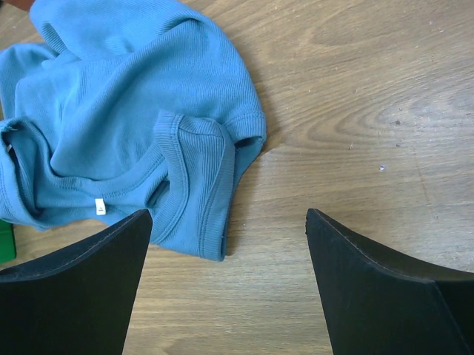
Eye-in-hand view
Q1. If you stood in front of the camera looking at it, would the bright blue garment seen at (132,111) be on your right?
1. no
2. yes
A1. 2.

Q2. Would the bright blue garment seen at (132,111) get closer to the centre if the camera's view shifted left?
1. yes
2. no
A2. 1.

